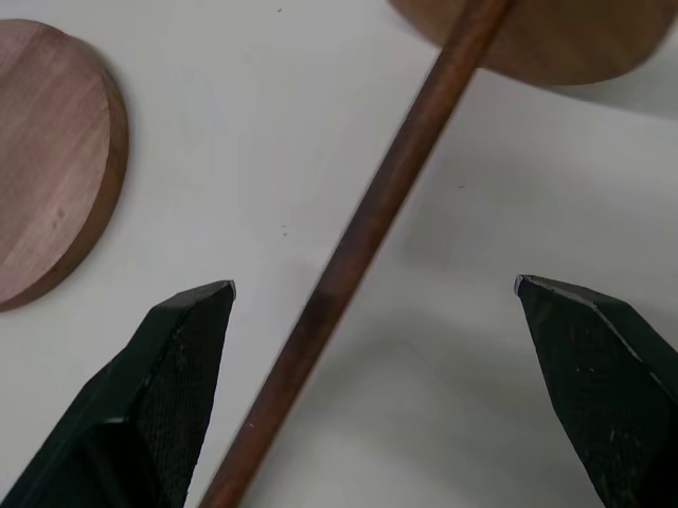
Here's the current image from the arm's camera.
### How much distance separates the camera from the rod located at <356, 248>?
10.0 centimetres

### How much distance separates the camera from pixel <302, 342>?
10.2 centimetres

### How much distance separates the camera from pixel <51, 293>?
19.0 centimetres

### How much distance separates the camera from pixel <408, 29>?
16.3 centimetres

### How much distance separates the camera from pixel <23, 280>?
18.2 centimetres

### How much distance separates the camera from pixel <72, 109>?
19.9 centimetres

